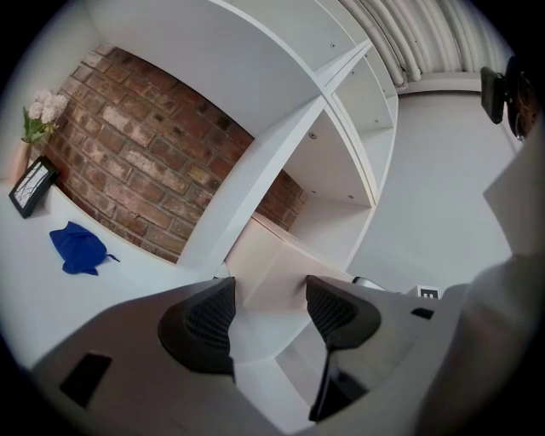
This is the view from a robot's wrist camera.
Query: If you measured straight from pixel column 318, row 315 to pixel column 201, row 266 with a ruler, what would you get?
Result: 11.6 cm
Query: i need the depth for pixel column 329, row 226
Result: 32.8 cm
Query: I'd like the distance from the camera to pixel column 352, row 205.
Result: 30.3 cm
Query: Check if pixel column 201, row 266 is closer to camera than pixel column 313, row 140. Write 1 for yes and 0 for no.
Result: 1
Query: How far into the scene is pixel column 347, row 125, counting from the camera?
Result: 15.6 cm
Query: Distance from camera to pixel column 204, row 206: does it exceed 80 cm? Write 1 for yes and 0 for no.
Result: 0
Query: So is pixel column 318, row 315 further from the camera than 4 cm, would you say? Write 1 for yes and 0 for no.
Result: 1
